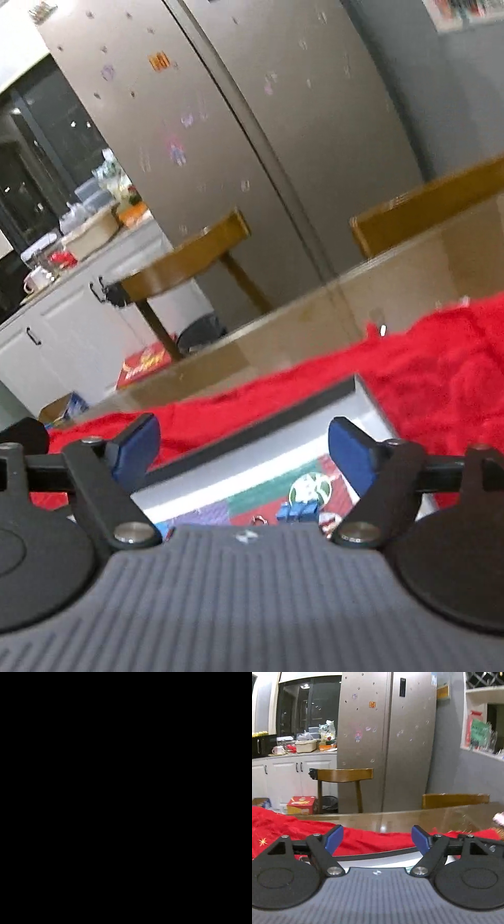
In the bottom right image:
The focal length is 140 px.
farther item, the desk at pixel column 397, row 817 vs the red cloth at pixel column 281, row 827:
The desk
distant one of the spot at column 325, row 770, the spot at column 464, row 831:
The spot at column 325, row 770
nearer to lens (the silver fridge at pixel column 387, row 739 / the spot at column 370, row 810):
The silver fridge at pixel column 387, row 739
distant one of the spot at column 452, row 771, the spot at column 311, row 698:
The spot at column 311, row 698
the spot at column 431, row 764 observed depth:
1.5 m
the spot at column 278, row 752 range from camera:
1.4 m
